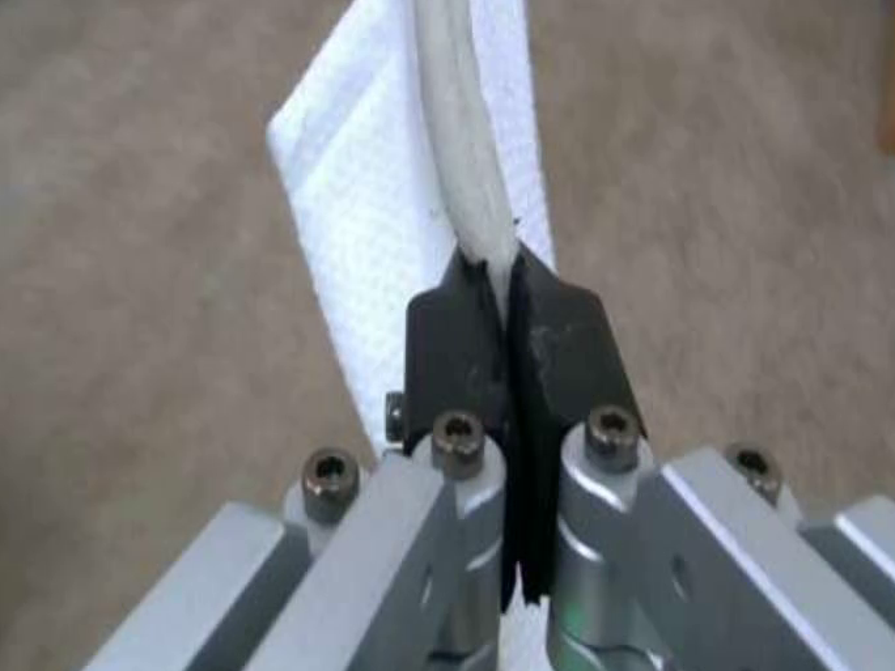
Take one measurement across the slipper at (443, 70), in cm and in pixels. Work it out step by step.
Physical size ≈ 1.2 cm
Edges: (419, 74), (478, 65)
Size in the image = sqrt((478 - 419)^2 + (74 - 65)^2) = 60 px
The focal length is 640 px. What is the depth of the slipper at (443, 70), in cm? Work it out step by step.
Depth = focal length * physical size / size in the image = 640 * 1.2 / 60 = 12.8 cm
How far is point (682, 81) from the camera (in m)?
0.816
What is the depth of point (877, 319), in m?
0.636
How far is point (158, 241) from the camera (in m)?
0.638
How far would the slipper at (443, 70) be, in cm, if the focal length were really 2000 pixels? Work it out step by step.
Depth = focal length * physical size / size in the image = 2000 * 1.2 / 60 = 40.0 cm
